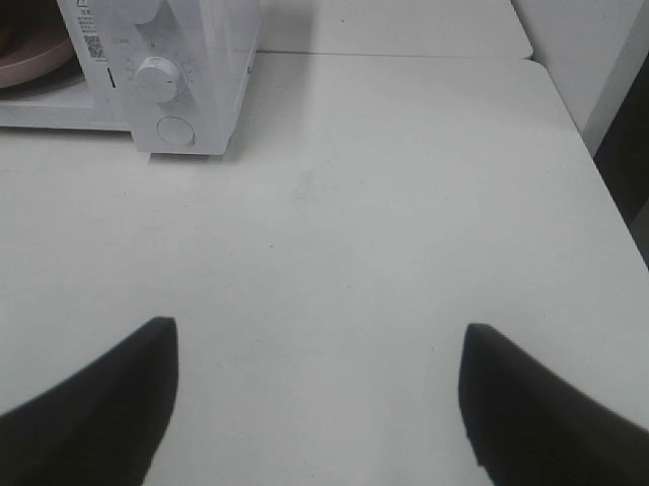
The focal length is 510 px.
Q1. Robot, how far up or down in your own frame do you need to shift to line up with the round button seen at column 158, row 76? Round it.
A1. up: 3 cm

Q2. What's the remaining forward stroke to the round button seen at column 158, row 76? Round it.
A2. about 36 cm

